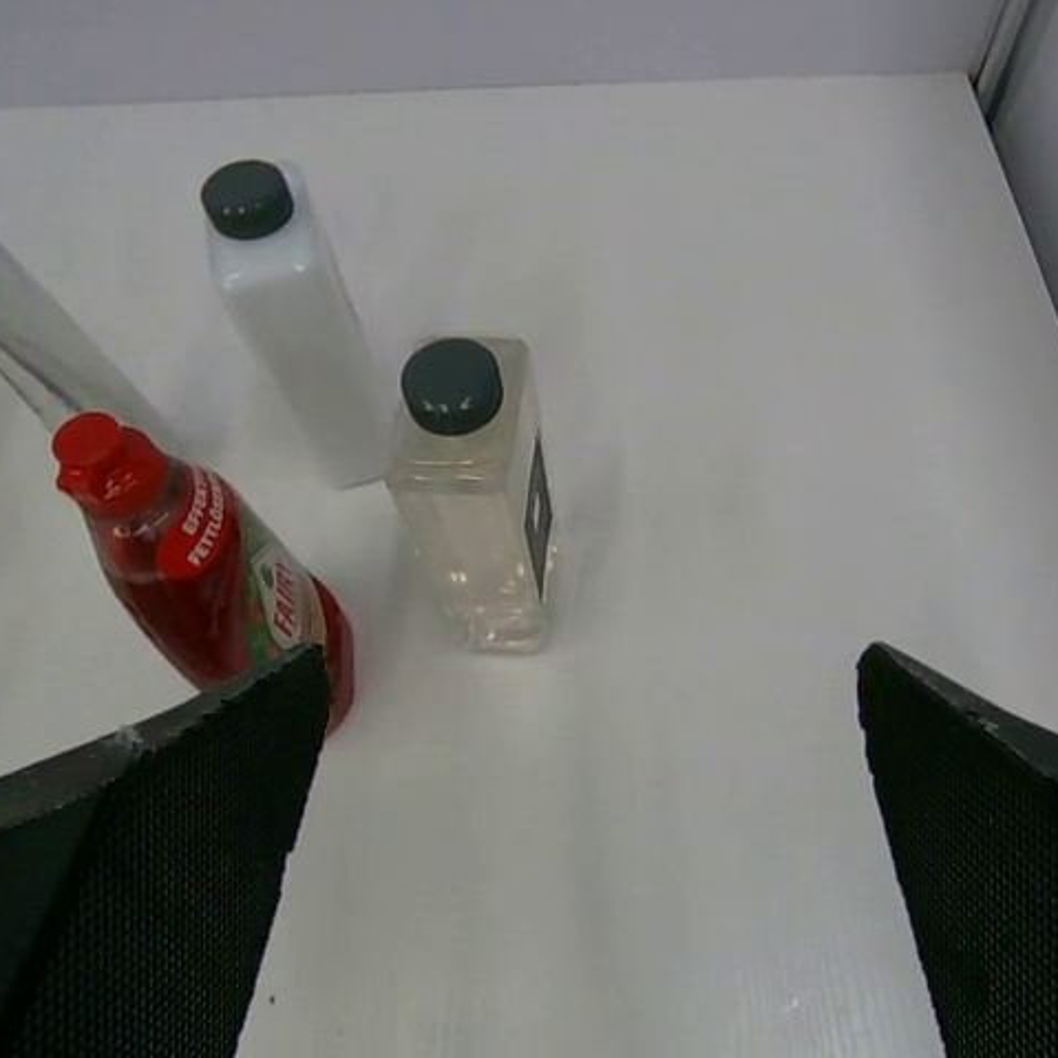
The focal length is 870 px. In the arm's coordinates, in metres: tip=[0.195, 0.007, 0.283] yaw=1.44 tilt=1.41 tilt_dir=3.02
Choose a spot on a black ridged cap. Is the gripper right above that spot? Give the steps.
Black ridged cap: at (248, 206)
Going straight down, the gripper lands at: (614, 897)
Gap right in the picture: about -0.147 m
Gap up in the picture: about 0.235 m
Picture right, in the arm's axes = (cos(yaw), sin(yaw)) = (cos(1.44), sin(1.44)) = (0.130, 0.991)
Picture up, in the arm's axes = (-sin(yaw), cos(yaw)) = (-0.991, 0.130)
Move = gap right * picture right + gap up * picture up = -0.147 * (0.130, 0.991) + 0.235 * (-0.991, 0.130) = (-0.252, -0.115) m
Target = tip + move = (0.195, 0.007) + (-0.252, -0.115) = (-0.057, -0.108) m
Length of the move = sqrt((-0.252)^2 + (-0.115)^2) = 0.277 m
Lined up (within 0.02 m)? 0.277 >= 0.02, so no
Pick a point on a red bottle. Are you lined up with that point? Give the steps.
Red bottle: at (195, 566)
Going straight down, the gripper lands at: (614, 897)
Gap right in the picture: about -0.142 m
Gap up in the picture: about 0.083 m
Picture right, in the arm's axes = (cos(yaw), sin(yaw)) = (cos(1.44), sin(1.44)) = (0.130, 0.991)
Picture up, in the arm's axes = (-sin(yaw), cos(yaw)) = (-0.991, 0.130)
Move = gap right * picture right + gap up * picture up = -0.142 * (0.130, 0.991) + 0.083 * (-0.991, 0.130) = (-0.101, -0.130) m
Target = tip + move = (0.195, 0.007) + (-0.101, -0.130) = (0.094, -0.123) m
Length of the move = sqrt((-0.101)^2 + (-0.130)^2) = 0.165 m
Lined up (within 0.02 m)? 0.165 >= 0.02, so no
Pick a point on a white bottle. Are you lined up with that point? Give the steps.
White bottle: at (279, 279)
Going straight down, the gripper lands at: (614, 897)
Gap right in the picture: about -0.137 m
Gap up in the picture: about 0.216 m
Picture right, in the arm's axes = (cos(yaw), sin(yaw)) = (cos(1.44), sin(1.44)) = (0.130, 0.991)
Picture up, in the arm's axes = (-sin(yaw), cos(yaw)) = (-0.991, 0.130)
Move = gap right * picture right + gap up * picture up = -0.137 * (0.130, 0.991) + 0.216 * (-0.991, 0.130) = (-0.232, -0.108) m
Target = tip + move = (0.195, 0.007) + (-0.232, -0.108) = (-0.037, -0.101) m
Length of the move = sqrt((-0.232)^2 + (-0.108)^2) = 0.256 m
Lined up (within 0.02 m)? 0.256 >= 0.02, so no
